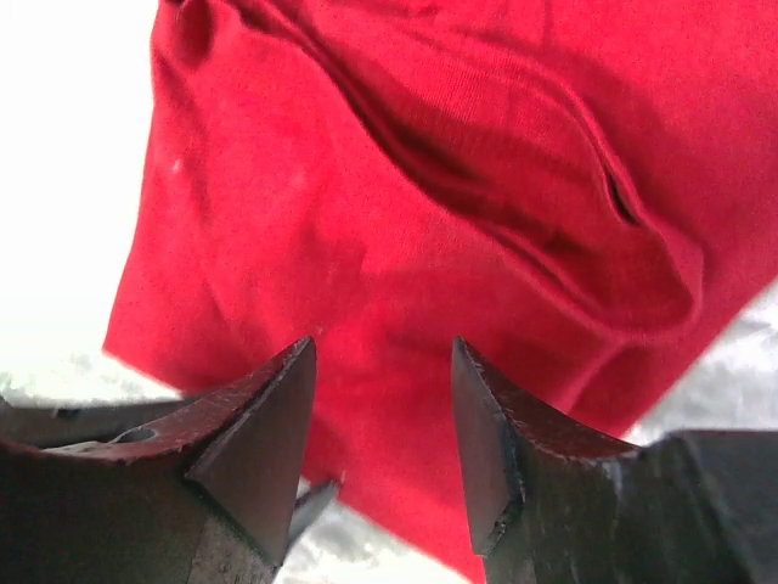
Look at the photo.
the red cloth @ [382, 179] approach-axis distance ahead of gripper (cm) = 4.7
